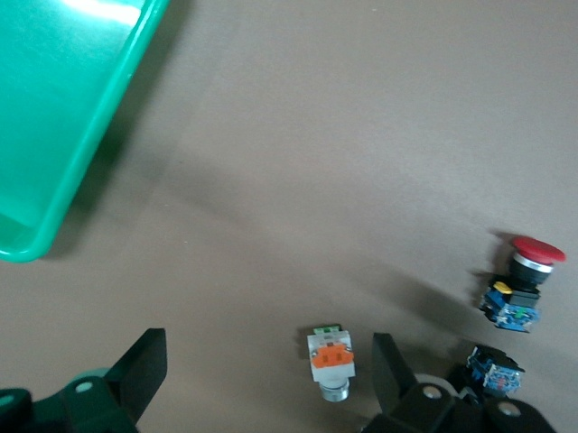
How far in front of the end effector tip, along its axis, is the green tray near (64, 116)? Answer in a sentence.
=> The approach-axis offset between the TCP and the green tray near (64, 116) is 106 millimetres.
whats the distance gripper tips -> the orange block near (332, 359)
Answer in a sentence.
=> The orange block near (332, 359) is located 153 millimetres from the end effector's fingertips.
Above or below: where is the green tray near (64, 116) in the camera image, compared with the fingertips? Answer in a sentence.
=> The green tray near (64, 116) appears above the fingertips in the camera image.
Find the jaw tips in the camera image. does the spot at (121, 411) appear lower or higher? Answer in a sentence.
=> In the camera image, the spot at (121, 411) appears lower than the jaw tips.
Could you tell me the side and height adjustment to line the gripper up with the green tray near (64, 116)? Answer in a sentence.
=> Getting the TCP in line with the green tray near (64, 116) takes 159 millimetres left and 131 millimetres up.
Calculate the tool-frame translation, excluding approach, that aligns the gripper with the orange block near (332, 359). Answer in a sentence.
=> The in-plane displacement from the gripper axis to the orange block near (332, 359) amounts to 45 millimetres right and 68 millimetres down.
